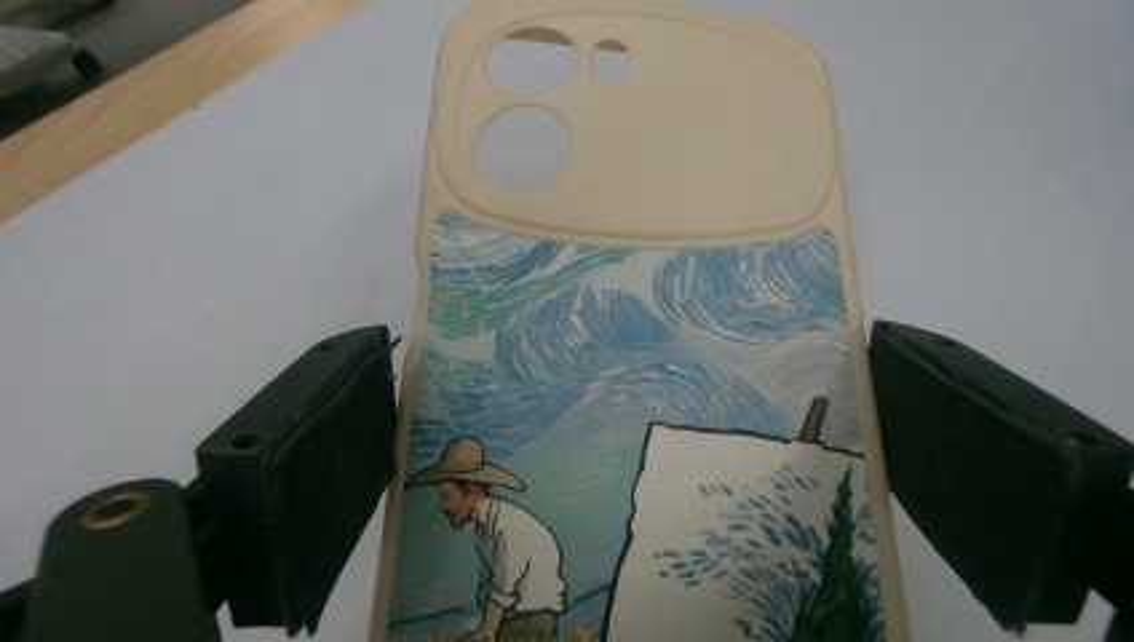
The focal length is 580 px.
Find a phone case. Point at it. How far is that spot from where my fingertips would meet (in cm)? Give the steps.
Where the fingertips would meet: pixel (617, 358), depth: about 11.4 cm
Phone case: pixel (640, 498), depth: about 7.6 cm
Ahead = object depth - fingertip depth = 7.6 - 11.4 = -3.8 cm
Right of the fingertips: about 0.0 cm
Down from the fingertips: about 1.6 cm
Straight-line distance = sqrt(ahead^2 + right^2 + down^2) = sqrt((-3.8)^2 + 0.0^2 + 1.6^2) = 4.1 cm
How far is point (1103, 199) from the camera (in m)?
0.17
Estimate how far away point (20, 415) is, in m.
0.16
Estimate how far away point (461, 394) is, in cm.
8.4
